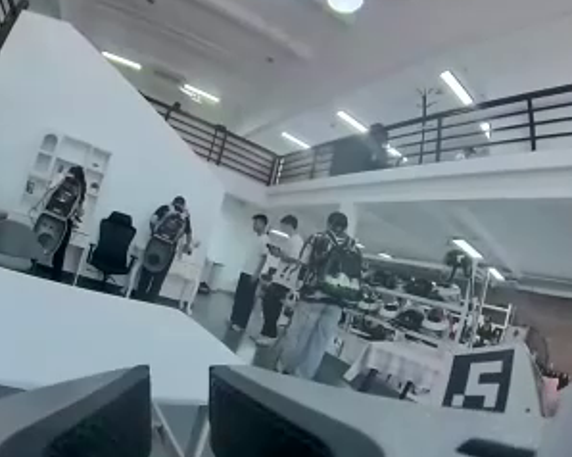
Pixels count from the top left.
Prompt: Is it the case that the spot at pixel [183, 277] is closer to the camera than the spot at pixel [110, 306]? Answer yes or no.
Response: No

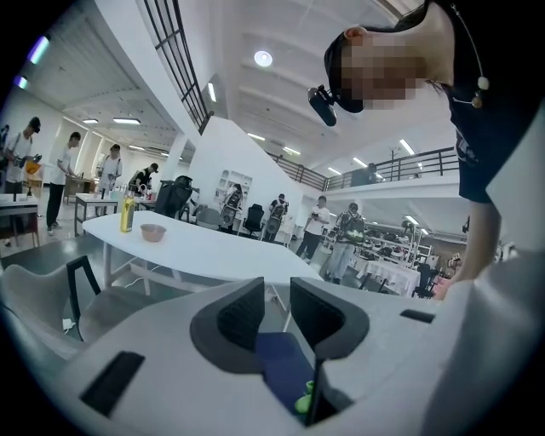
Prompt: Is it the case that the spot at pixel [245, 123] is closer to the camera than the spot at pixel [388, 249]? Answer yes or no.
Response: No

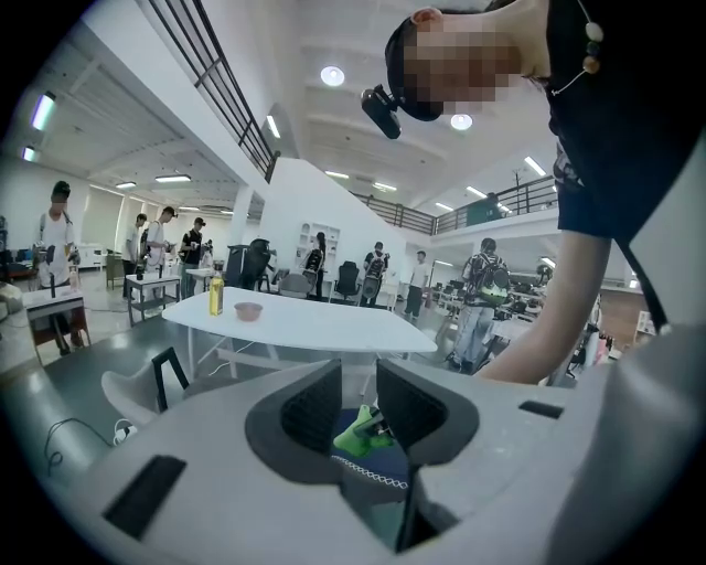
Prompt: Is it the case that the spot at pixel [349, 405] is closer to the camera than the spot at pixel [460, 161]? Answer yes or no.
Response: Yes

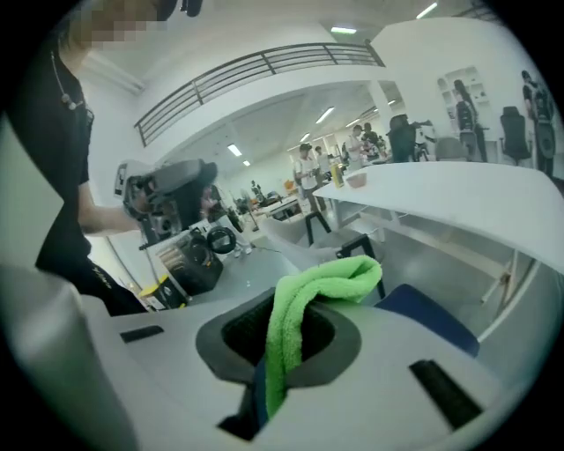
Prompt: Is it the case that the spot at pixel [391, 298] is closer to the camera than the spot at pixel [197, 116]? Answer yes or no.
Response: Yes

